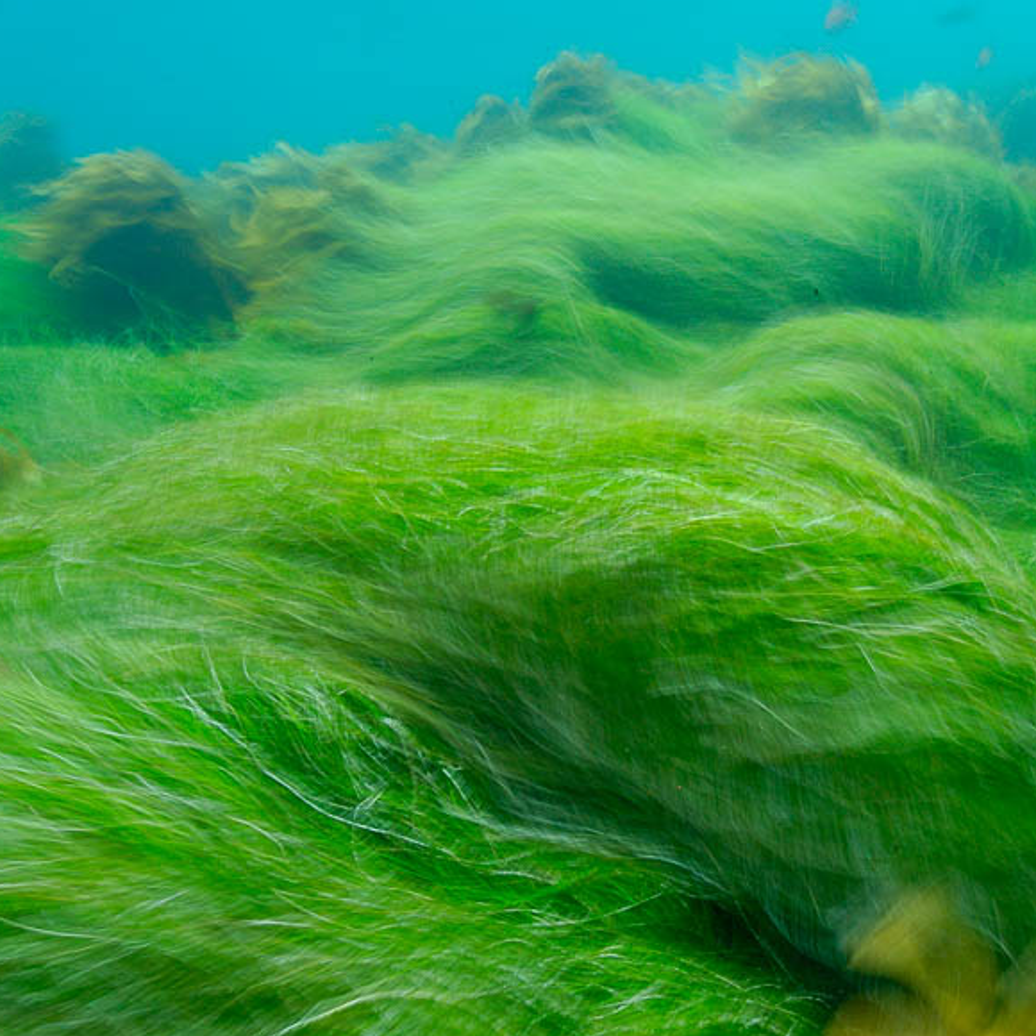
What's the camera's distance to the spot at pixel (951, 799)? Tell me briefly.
Roughly 0.96 m from the viewpoint.
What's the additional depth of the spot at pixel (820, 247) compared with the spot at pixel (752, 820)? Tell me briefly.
It's 1.27 m deeper.
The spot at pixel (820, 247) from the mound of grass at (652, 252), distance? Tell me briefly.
It comes to 0.34 m.
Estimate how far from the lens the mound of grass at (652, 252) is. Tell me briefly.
2.17 m, roughly.
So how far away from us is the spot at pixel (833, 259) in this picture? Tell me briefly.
Around 2.23 m.
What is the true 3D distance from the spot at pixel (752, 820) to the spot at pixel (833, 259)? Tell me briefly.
Roughly 1.55 m in a straight line.
